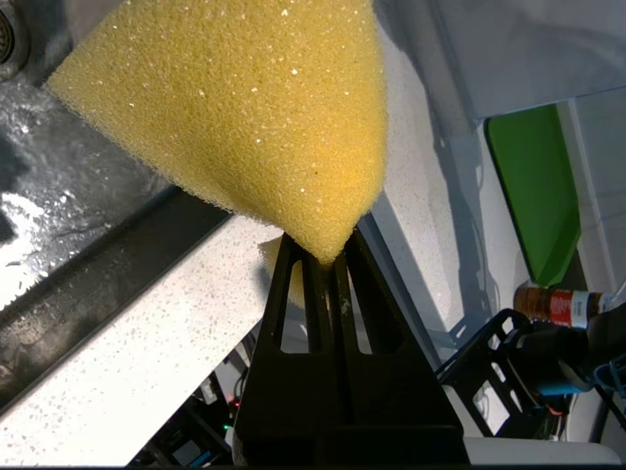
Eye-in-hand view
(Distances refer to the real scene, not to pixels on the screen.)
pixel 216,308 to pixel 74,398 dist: 13.4 cm
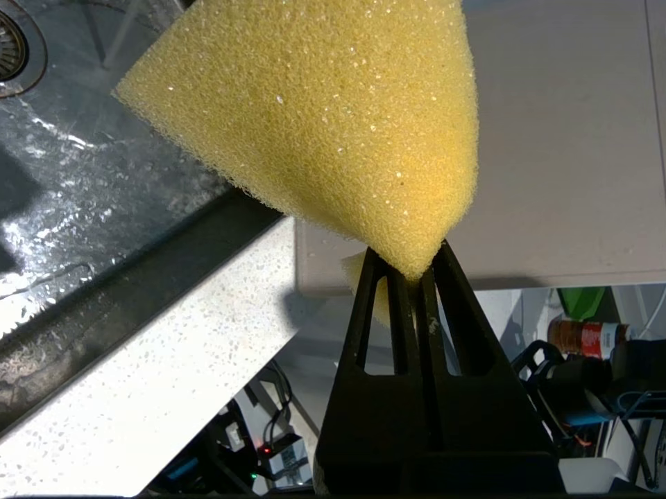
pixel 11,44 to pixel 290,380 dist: 96.1 cm
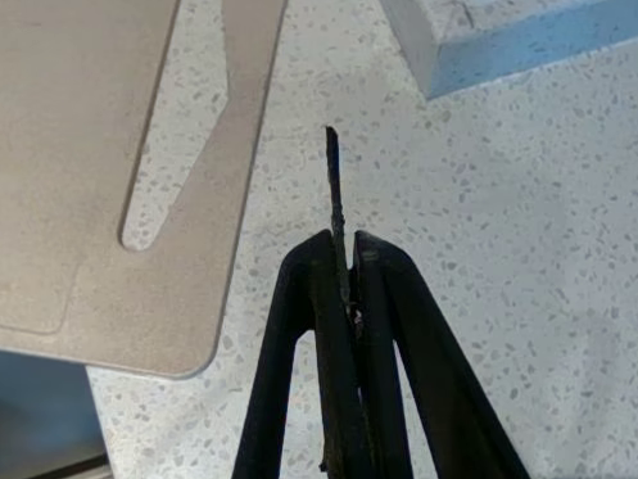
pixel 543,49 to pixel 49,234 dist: 22.1 cm
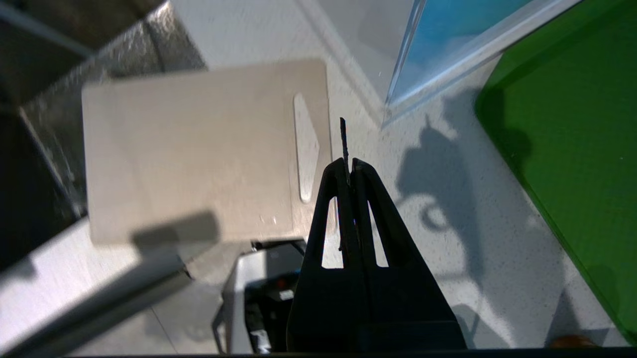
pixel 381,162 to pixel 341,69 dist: 14.1 cm
